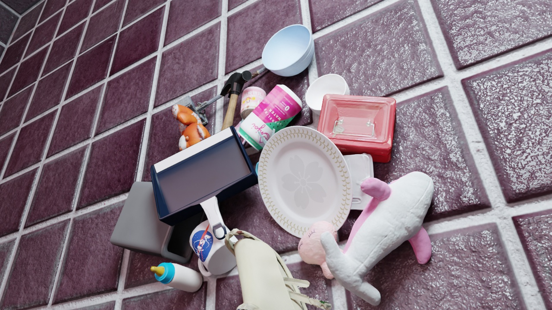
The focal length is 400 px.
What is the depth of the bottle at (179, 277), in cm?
89.0
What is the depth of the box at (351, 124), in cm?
83.2
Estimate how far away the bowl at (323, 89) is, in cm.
95.4
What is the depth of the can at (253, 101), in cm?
107.3
